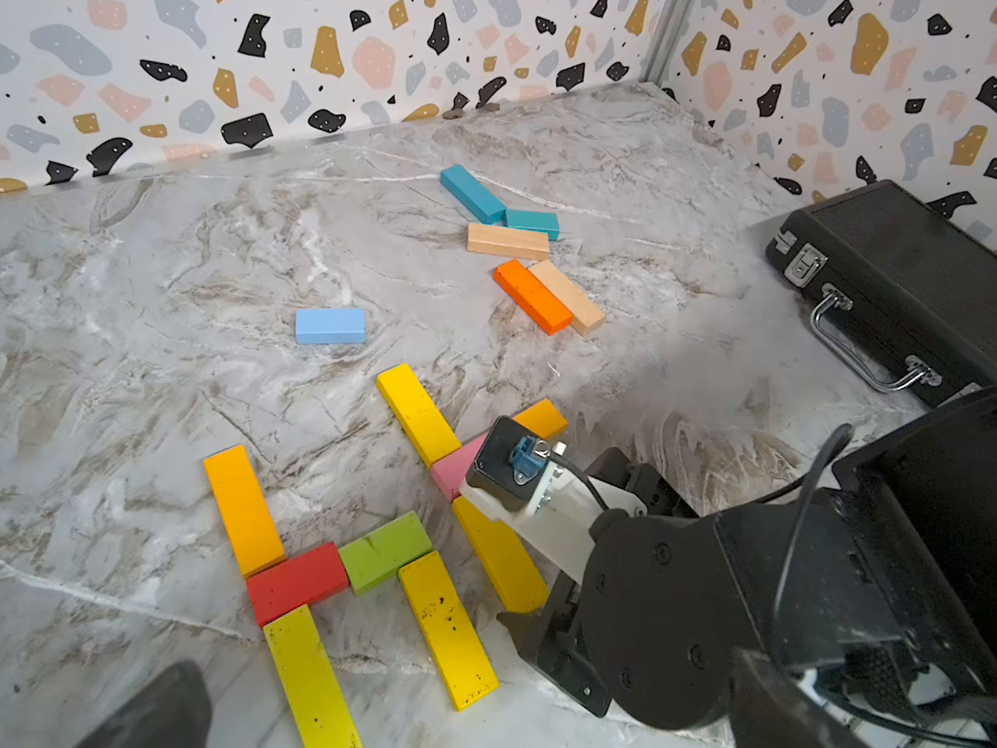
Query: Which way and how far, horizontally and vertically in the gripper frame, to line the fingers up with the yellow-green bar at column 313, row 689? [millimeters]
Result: To center the yellow-green bar at column 313, row 689 on the tool axis, the gripper moves 90 mm to the left and 204 mm down.
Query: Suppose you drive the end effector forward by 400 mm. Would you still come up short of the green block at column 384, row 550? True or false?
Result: False
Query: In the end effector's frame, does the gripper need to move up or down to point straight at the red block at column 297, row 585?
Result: To aim directly at the red block at column 297, row 585, the end effector must shift, in its own frame, down.
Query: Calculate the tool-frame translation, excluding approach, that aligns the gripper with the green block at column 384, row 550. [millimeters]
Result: The in-plane displacement from the gripper axis to the green block at column 384, row 550 amounts to 56 mm to the left and 170 mm down.
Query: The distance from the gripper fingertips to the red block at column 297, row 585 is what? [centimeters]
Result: I estimate 28 cm.
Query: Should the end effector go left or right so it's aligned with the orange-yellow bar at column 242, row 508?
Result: Left, that's it.
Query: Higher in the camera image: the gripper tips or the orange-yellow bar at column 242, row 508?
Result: In the camera image, the orange-yellow bar at column 242, row 508 appears higher than the gripper tips.
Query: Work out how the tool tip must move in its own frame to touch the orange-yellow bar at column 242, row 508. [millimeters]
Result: The gripper should go 156 mm to the left, 149 mm down and 230 mm forward.
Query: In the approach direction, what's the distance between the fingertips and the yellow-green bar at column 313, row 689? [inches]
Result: 6 in forward.
